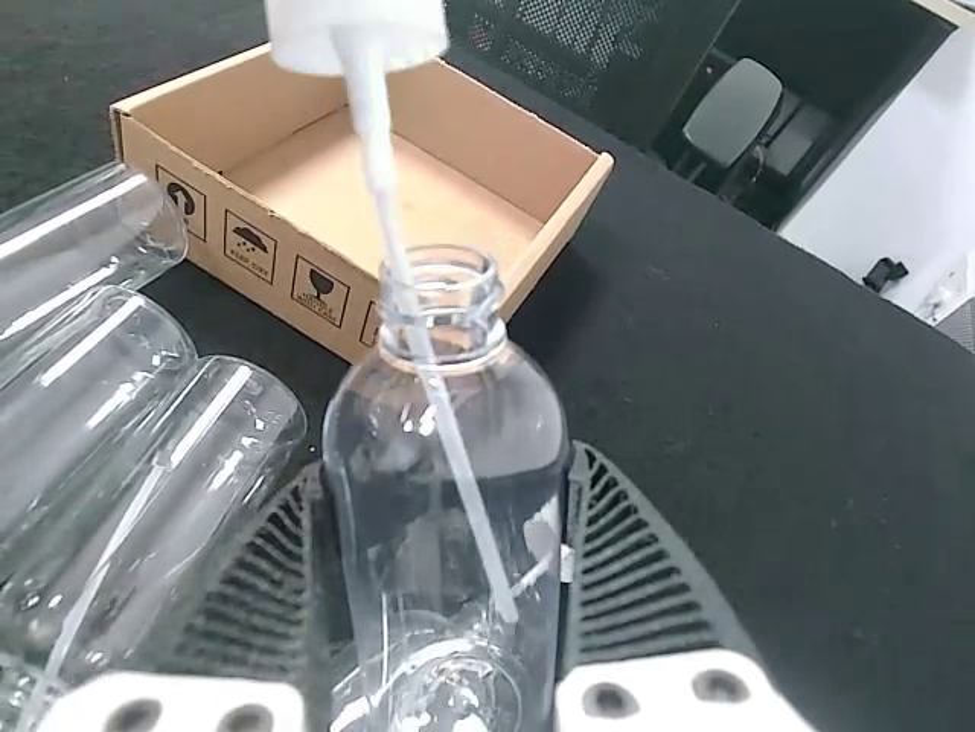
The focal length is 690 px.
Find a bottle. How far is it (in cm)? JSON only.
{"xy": [445, 664], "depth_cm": 11.7}
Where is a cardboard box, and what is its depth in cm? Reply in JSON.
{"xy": [249, 144], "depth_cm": 30.8}
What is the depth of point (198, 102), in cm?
27.0
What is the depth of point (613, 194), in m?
0.381
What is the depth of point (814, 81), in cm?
135.2
